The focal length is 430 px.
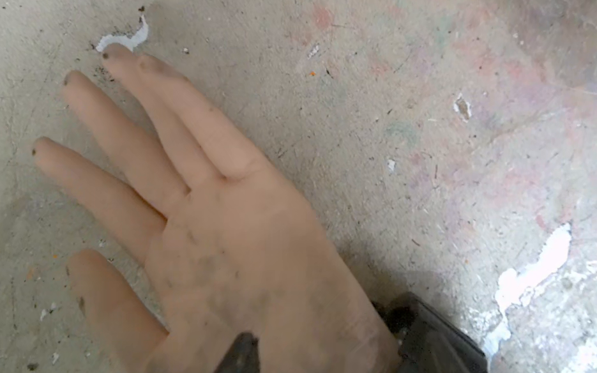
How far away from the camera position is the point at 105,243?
229 millimetres

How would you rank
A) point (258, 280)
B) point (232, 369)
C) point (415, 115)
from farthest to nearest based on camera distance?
point (415, 115), point (258, 280), point (232, 369)

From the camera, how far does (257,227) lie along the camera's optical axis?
6.30 inches

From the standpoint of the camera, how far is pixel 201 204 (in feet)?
0.548

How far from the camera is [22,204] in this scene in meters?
0.242

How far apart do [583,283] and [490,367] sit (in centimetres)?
4.9

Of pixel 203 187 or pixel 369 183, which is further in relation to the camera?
pixel 369 183

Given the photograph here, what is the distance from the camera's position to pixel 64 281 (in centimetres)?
23.6

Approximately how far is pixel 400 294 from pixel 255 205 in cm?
7.5

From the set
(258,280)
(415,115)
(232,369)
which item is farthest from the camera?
(415,115)

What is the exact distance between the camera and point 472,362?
17.1 centimetres

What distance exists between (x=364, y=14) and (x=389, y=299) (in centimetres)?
11.8

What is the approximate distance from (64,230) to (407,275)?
0.560 feet

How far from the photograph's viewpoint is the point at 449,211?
0.181 metres

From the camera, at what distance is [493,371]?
0.592 feet

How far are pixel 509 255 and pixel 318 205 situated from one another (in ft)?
0.272

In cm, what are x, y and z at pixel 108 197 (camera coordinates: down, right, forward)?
(0.3, -7.5, 18.5)

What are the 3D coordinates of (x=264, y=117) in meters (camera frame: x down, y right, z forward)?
(-0.031, -0.015, 0.202)

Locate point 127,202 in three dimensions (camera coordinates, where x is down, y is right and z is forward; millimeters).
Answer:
(4, -67, 184)

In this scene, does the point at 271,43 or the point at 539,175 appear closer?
the point at 539,175

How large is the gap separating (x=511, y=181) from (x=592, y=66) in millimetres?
55

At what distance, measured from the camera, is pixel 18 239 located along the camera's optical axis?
24.3 centimetres

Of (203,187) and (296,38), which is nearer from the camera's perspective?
(203,187)
